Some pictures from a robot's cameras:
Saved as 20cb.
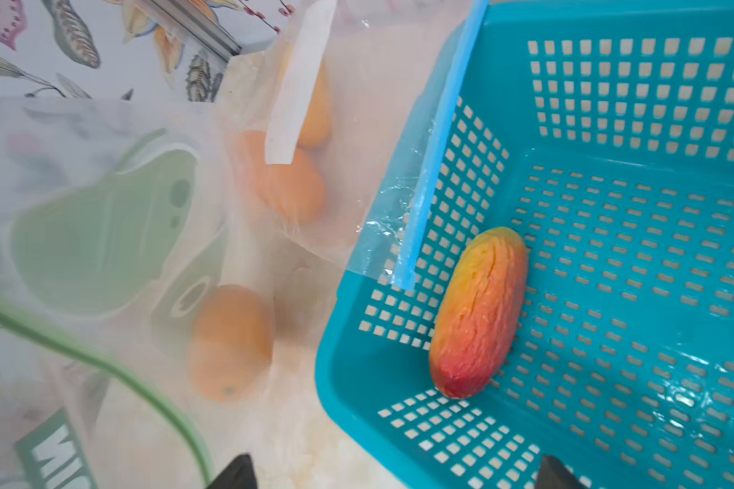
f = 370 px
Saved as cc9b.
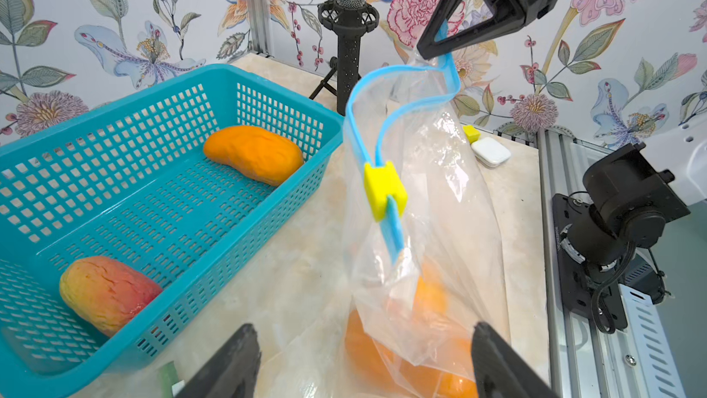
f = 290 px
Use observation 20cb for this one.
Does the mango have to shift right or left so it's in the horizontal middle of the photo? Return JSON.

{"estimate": "left"}

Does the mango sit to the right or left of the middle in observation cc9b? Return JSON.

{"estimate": "left"}

